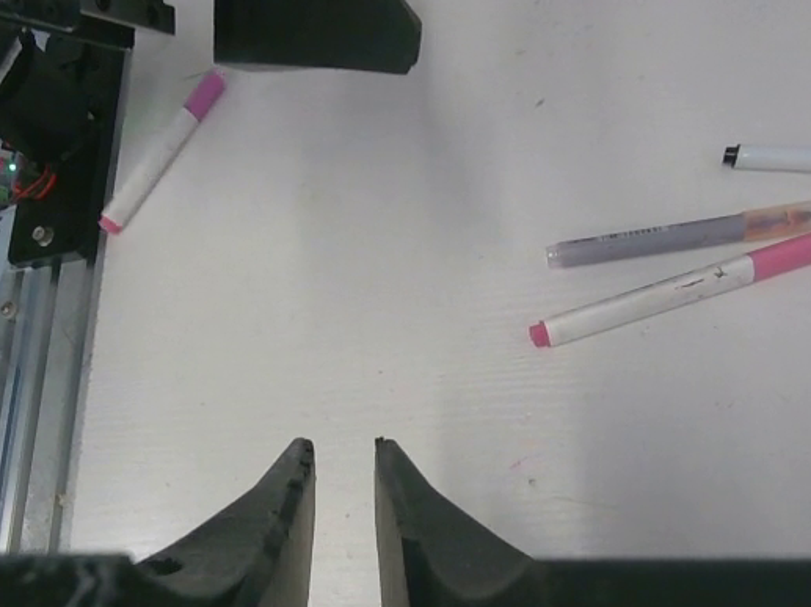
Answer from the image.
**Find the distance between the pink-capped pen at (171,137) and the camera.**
39.6 centimetres

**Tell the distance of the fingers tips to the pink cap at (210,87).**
33.1 centimetres

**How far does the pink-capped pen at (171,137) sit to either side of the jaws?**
11.6 centimetres to the left

